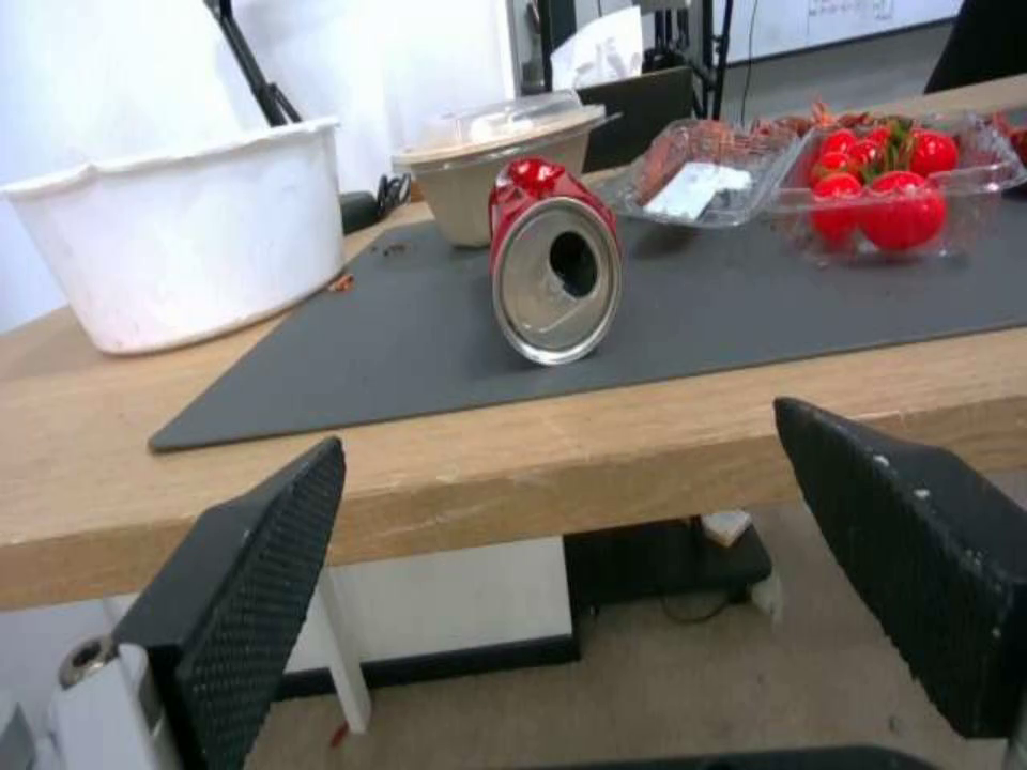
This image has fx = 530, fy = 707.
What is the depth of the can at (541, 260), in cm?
21.6
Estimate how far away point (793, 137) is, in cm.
39.9
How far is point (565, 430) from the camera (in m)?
0.186
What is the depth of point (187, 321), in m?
0.344
